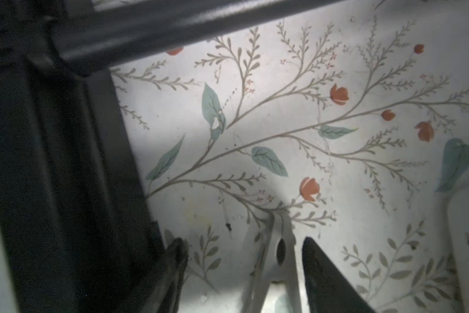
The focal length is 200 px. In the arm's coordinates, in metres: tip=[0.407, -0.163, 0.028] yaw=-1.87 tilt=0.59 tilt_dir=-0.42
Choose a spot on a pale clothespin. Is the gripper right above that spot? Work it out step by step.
Pale clothespin: pixel (281, 252)
Where the gripper would land: (239, 238)
Error right in the image ≈ 0.020 m
Error up in the image ≈ -0.002 m
Image right, in the arm's axes = (cos(yaw), sin(yaw)) = (cos(-1.87), sin(-1.87)) = (-0.295, -0.956)
Image up, in the arm's axes = (-sin(yaw), cos(yaw)) = (0.956, -0.295)
Move = error right × image right + error up × image up = 0.020 × (-0.295, -0.956) + (-0.002) × (0.956, -0.295) = (-0.008, -0.019) m
Goal = tip + move = (0.407, -0.163) + (-0.008, -0.019) = (0.399, -0.182) m
Distance to move = √((-0.008)² + (-0.019)²) = 0.021 m
Lined up (within 0.02 m)? 0.021 ≥ 0.02, so no
